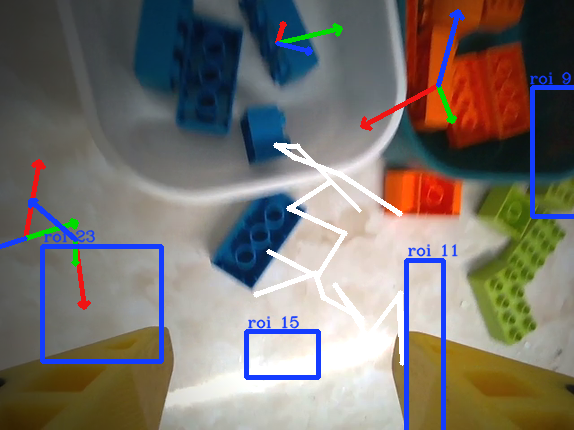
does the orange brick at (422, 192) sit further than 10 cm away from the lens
yes
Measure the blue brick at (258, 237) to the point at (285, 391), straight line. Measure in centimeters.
About 12.1 cm.
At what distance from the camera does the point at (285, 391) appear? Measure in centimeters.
The point at (285, 391) sits about 25.9 cm away.
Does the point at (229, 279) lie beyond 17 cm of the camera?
yes
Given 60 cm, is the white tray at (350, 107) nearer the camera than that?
yes
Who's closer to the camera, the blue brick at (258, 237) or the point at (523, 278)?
It's the blue brick at (258, 237).
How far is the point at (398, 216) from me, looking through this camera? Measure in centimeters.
It's 27.5 cm away.
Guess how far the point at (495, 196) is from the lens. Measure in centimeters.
28.2 cm or so.
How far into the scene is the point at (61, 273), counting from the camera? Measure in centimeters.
I'd estimate 21.6 cm.
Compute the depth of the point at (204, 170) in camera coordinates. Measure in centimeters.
About 23.4 cm.
